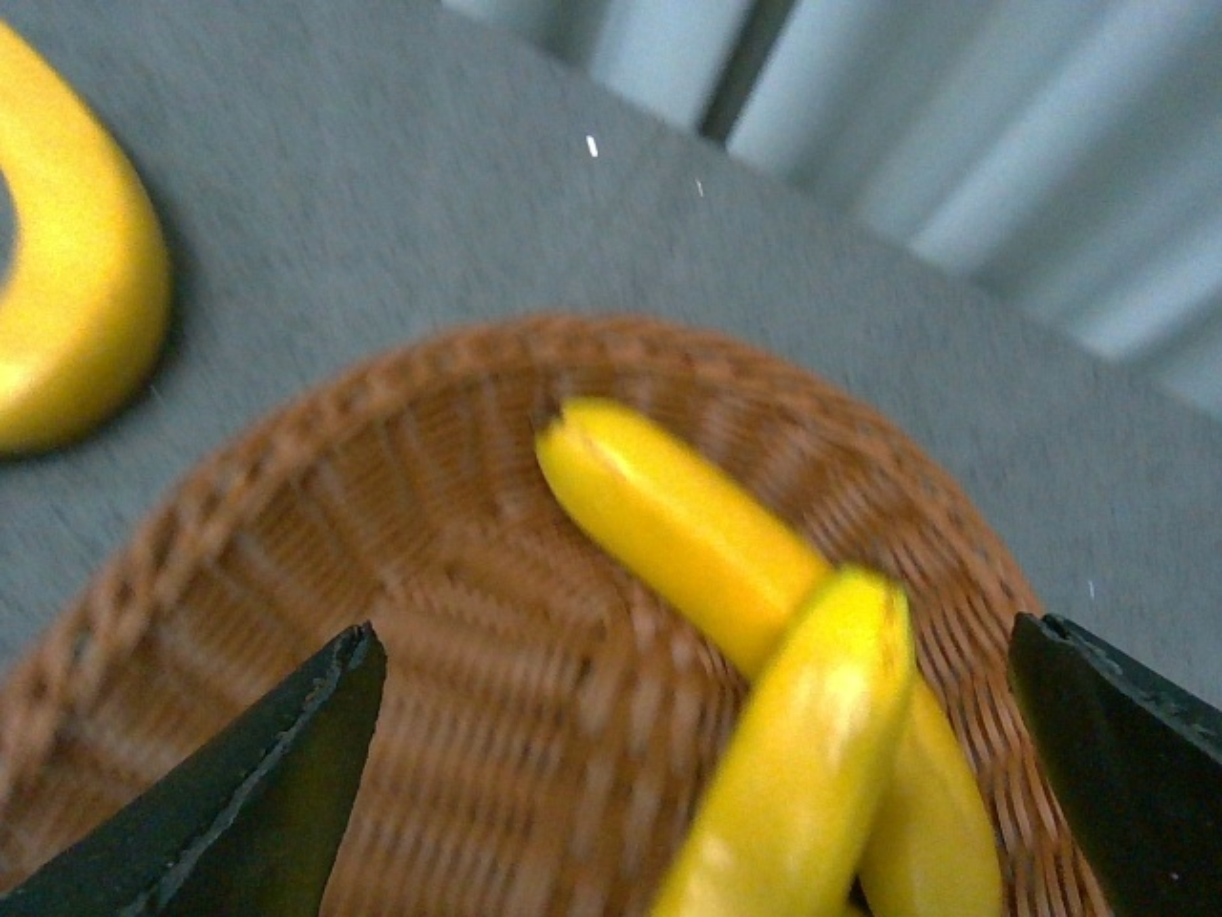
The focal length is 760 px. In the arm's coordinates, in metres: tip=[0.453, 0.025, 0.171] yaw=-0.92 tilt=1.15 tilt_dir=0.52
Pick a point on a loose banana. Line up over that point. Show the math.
Loose banana: at (67, 308)
Where the gripper would land: (495, 818)
Error right in the picture: about -0.142 m
Error up in the picture: about 0.123 m
Picture right, in the arm's axes = (cos(yaw), sin(yaw)) = (cos(-0.92), sin(-0.92)) = (0.606, -0.796)
Picture up, in the arm's axes = (-sin(yaw), cos(yaw)) = (0.796, 0.606)
Move = error right * picture right + error up * picture up = -0.142 * (0.606, -0.796) + 0.123 * (0.796, 0.606) = (0.012, 0.188) m
New position = tip + move = (0.453, 0.025) + (0.012, 0.188) = (0.465, 0.213) m
Distance to move = sqrt(0.012^2 + 0.188^2) = 0.188 m
Lined up already (within 0.02 m)? 0.188 >= 0.02, so no
